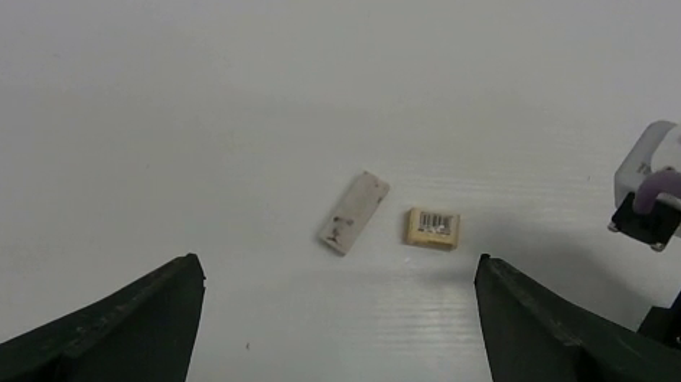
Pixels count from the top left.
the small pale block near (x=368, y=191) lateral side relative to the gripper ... Right
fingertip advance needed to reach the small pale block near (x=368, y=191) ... 158 millimetres
